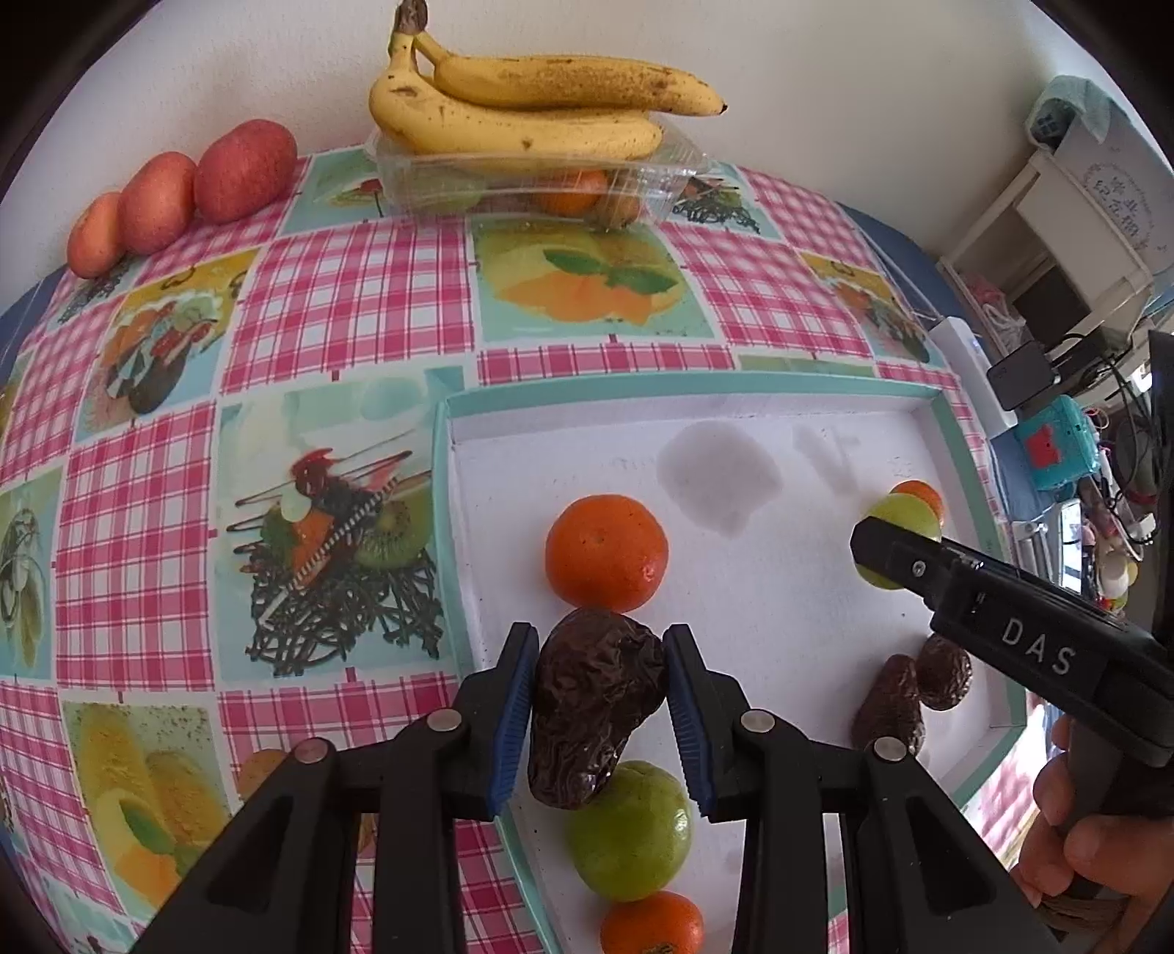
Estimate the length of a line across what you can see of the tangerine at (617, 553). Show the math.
True span ≈ 3.8 cm
Opposite edges: (545, 543), (667, 561)
Span in the image = √((667 − 545)² + (561 − 543)²) = 123 px
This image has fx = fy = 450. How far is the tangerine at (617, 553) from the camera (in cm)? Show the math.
Depth = focal length × true span / span in the image = 450 × 3.8 / 123 = 13.9 cm
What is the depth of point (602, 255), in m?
0.217
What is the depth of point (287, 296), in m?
0.165
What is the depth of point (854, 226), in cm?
33.3
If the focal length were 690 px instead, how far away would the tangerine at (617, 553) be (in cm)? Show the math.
Depth = focal length × true span / span in the image = 690 × 3.8 / 123 = 21.3 cm
